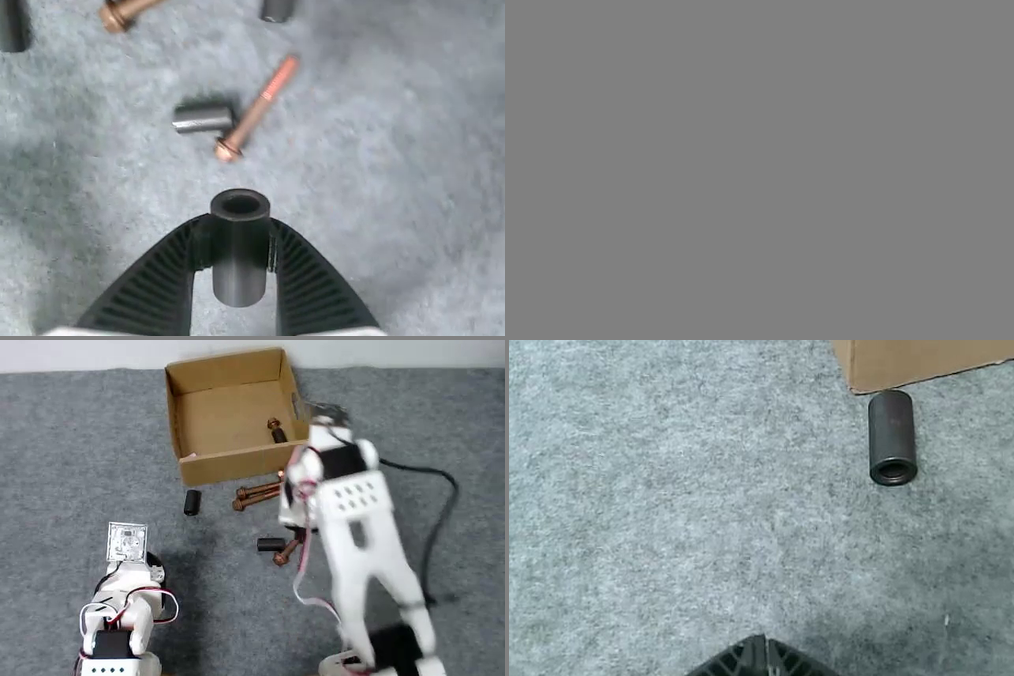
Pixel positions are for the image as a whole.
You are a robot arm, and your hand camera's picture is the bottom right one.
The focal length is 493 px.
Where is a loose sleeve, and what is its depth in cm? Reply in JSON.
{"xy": [893, 436], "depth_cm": 19.0}
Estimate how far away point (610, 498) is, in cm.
20.5
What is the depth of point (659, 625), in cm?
17.9
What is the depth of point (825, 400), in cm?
22.1
